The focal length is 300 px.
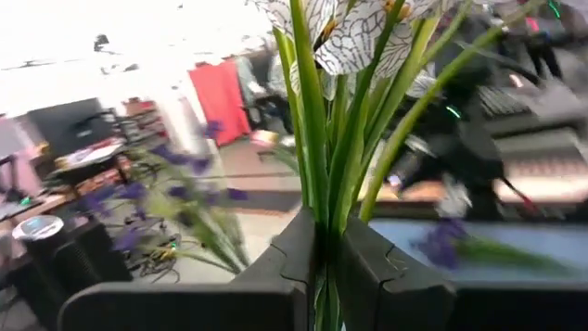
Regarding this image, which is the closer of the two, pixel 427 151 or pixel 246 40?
pixel 427 151

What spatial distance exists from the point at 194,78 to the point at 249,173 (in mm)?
2248

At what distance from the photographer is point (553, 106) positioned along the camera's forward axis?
909mm

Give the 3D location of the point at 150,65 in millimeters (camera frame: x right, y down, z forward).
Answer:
(-2533, -1770, 5310)

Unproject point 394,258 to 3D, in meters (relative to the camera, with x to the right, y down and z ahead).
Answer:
(0.023, 0.021, 0.067)

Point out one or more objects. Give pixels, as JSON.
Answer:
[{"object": "white blossoms", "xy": [354, 36]}]

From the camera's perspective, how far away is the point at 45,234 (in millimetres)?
1010

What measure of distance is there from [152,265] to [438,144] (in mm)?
2834

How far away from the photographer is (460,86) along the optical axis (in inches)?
15.38

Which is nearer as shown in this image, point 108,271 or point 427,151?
point 427,151

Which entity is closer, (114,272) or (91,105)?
(114,272)

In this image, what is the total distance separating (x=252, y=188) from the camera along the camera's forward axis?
373.0cm

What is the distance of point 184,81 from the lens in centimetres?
537.5

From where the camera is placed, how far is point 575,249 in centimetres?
47.1

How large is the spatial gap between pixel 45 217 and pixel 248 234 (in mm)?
1711

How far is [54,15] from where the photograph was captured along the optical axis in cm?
427.2

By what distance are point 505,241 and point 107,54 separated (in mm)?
5915

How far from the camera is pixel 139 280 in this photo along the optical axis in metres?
2.477
